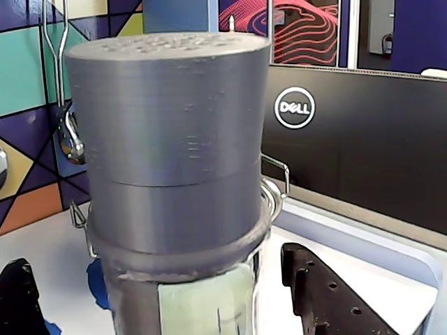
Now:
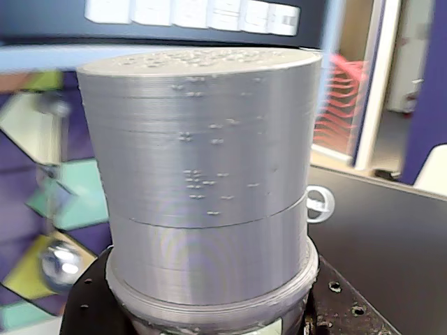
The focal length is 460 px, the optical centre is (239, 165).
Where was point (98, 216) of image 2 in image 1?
[5, 104]
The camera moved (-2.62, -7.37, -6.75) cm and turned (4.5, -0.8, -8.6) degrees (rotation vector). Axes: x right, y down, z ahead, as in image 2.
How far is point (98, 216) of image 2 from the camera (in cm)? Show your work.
Same point in image 1: (5, 104)
Lens distortion: too large to triangulate
Estimated depth: about 33.7 cm
